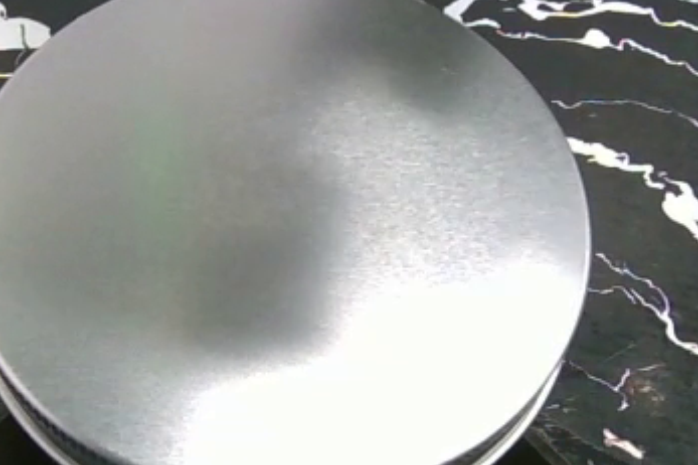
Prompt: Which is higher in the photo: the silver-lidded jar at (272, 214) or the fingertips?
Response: The silver-lidded jar at (272, 214).

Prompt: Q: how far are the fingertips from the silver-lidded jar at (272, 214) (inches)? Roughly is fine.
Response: 2 in.

